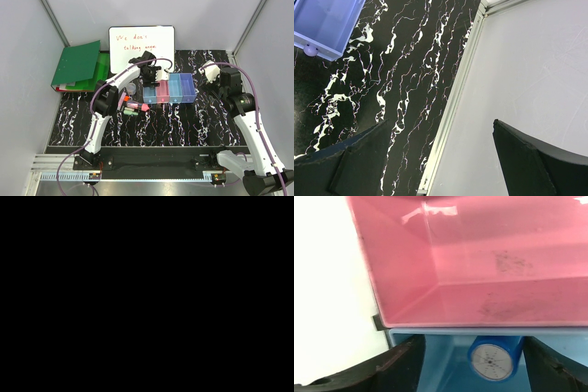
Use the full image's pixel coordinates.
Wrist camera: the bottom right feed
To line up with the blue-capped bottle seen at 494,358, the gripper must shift right.
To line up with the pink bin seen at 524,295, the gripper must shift right.
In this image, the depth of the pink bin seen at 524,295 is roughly 0.14 m.
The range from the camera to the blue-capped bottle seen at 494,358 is 0.12 m.
